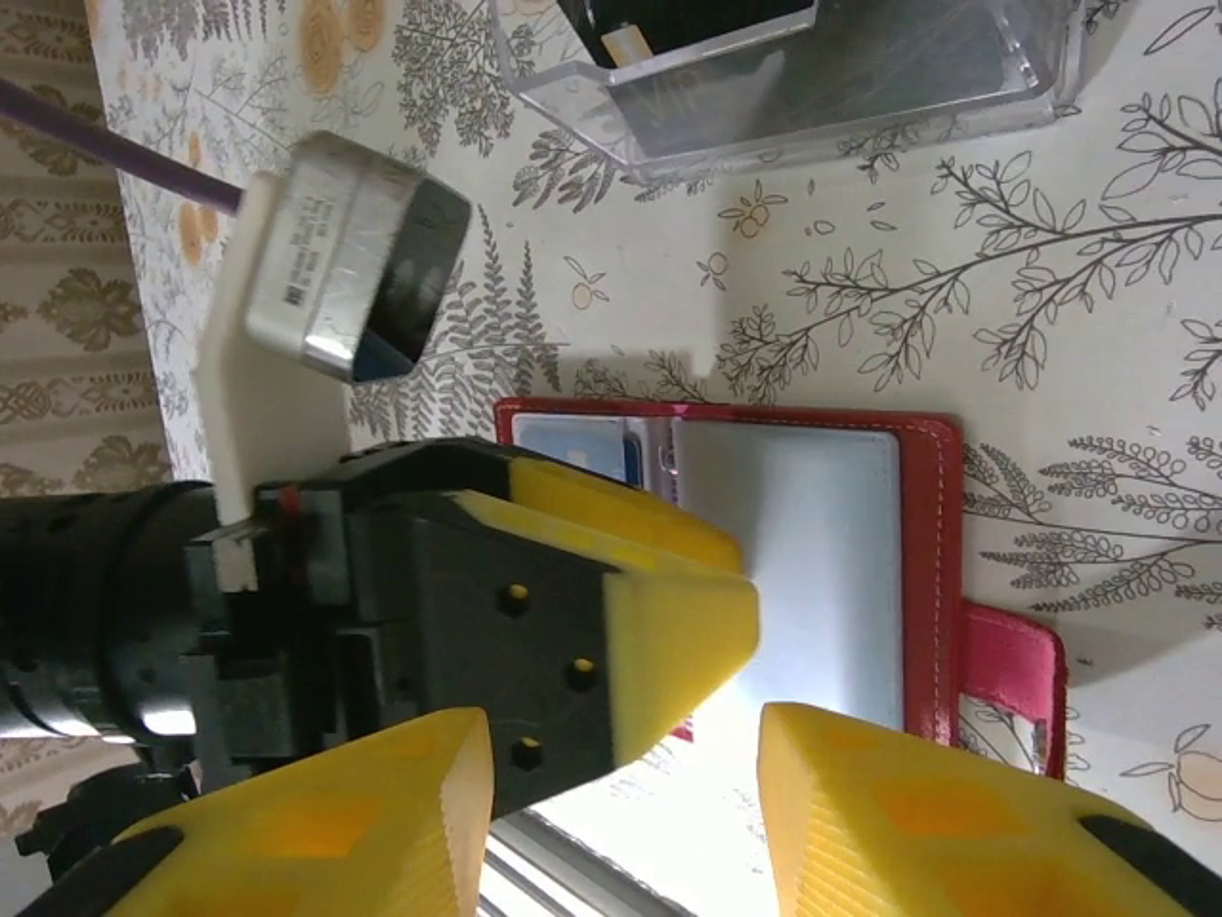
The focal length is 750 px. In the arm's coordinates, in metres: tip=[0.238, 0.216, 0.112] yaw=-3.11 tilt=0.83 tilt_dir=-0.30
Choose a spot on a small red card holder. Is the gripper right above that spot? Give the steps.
Small red card holder: pixel (965, 648)
Going straight down, the gripper lands at: (940, 561)
Error right in the picture ≈ 0.005 m
Error up in the picture ≈ -0.020 m
Picture right, in the arm's axes = (cos(yaw), sin(yaw)) = (cos(-3.11), sin(-3.11)) = (-1.000, -0.032)
Picture up, in the arm's axes = (-sin(yaw), cos(yaw)) = (0.032, -1.000)
Move = error right × picture right + error up × picture up = 0.005 × (-1.000, -0.032) + (-0.020) × (0.032, -1.000) = (-0.006, 0.020) m
Goal = tip + move = (0.238, 0.216) + (-0.006, 0.020) = (0.232, 0.236) m
Distance to move = √((-0.006)² + 0.020²) = 0.021 m
Lined up (within 0.02 m)? 0.021 ≥ 0.02, so no
